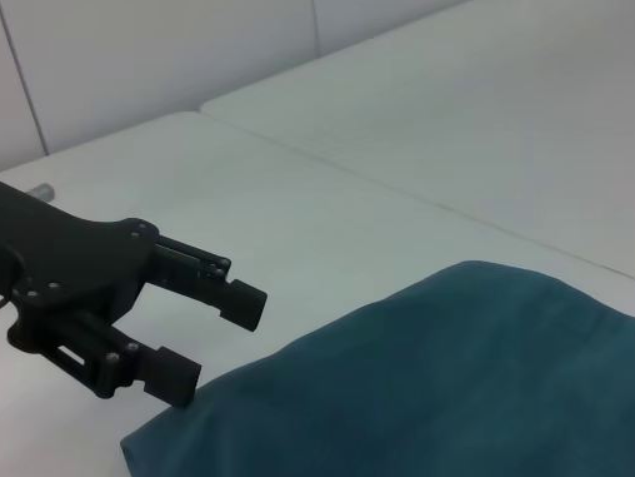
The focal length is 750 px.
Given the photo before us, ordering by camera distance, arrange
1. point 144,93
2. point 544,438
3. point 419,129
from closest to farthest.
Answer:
point 544,438, point 419,129, point 144,93

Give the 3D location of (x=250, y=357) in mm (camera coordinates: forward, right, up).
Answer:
(484, -43, -77)

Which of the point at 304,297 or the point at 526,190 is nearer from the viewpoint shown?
the point at 304,297

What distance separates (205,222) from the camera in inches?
26.01

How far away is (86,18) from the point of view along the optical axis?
0.86 m

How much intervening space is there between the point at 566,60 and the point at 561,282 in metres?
0.46

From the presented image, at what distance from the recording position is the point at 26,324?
32.9 cm

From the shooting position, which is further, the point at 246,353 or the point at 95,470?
the point at 246,353

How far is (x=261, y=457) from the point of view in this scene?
0.41 metres

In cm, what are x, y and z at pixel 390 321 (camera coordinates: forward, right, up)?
(49.7, 4.8, -5.4)

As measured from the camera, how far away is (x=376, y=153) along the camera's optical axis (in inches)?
28.96

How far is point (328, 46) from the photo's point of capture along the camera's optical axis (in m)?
1.06

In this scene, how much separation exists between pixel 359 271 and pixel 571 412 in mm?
194

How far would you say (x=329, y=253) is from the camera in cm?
58.3

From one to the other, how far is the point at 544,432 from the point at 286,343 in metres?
0.17

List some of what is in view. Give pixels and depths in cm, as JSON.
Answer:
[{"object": "shirt", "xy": [456, 423], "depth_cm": 40.9}]

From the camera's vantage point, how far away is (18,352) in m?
0.53

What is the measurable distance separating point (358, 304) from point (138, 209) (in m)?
0.28
